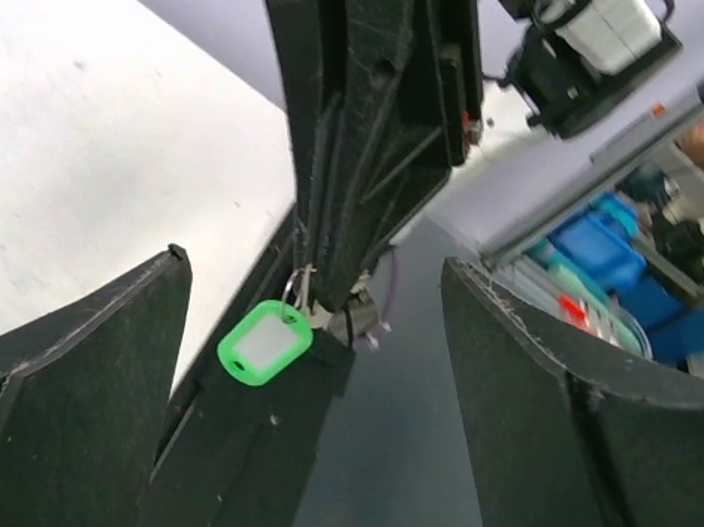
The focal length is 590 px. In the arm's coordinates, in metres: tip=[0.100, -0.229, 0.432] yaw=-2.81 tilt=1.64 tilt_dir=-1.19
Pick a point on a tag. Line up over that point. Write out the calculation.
Tag: pixel (272, 336)
Spot straight below the gripper: below the image
Offset right in the image ≈ 0.016 m
Offset up in the image ≈ 0.010 m
Image right, in the arm's axes = (cos(yaw), sin(yaw)) = (cos(-2.81), sin(-2.81)) = (-0.946, -0.326)
Image up, in the arm's axes = (-sin(yaw), cos(yaw)) = (0.326, -0.946)
Move = offset right × image right + offset up × image up = 0.016 × (-0.946, -0.326) + 0.010 × (0.326, -0.946) = (-0.012, -0.015) m
New position = tip + move = (0.100, -0.229) + (-0.012, -0.015) = (0.088, -0.244) m
Distance to move = √((-0.012)² + (-0.015)²) = 0.019 m
Lined up before moving (within 0.02 m)? 0.019 < 0.02, so yes
